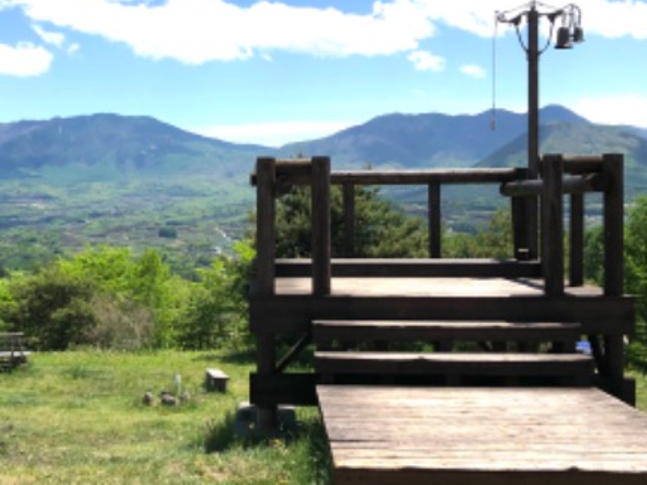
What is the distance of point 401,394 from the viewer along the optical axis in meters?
7.77

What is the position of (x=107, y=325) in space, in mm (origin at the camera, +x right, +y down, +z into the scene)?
(-9108, 3502, 31589)

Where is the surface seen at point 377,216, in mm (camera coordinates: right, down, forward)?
(1824, -896, 27467)

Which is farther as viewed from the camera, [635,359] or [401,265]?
[635,359]

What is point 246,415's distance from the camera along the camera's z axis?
31.9 ft

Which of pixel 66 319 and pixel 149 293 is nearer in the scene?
pixel 66 319

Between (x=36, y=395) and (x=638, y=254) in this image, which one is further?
(x=638, y=254)

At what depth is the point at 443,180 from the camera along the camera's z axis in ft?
40.8

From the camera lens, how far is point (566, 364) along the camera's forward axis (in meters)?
8.35

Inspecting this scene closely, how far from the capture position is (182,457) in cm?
832

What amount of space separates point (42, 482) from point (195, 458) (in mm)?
1737

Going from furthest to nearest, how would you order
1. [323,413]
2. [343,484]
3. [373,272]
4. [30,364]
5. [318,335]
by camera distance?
[30,364] → [373,272] → [318,335] → [323,413] → [343,484]

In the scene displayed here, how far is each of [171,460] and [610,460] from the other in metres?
4.32

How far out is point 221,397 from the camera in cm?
1550

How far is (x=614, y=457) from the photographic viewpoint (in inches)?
236

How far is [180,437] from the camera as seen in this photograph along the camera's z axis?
1050 cm

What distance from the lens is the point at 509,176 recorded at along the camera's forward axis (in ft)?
41.3

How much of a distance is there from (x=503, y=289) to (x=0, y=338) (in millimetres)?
15664

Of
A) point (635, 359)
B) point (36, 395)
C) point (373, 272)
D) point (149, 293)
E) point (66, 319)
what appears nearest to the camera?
point (373, 272)

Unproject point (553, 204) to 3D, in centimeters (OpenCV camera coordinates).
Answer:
(245, -41, 877)

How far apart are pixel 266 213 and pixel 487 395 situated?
296 cm

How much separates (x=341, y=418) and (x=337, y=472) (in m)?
1.25

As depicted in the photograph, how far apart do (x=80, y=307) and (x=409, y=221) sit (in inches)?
572
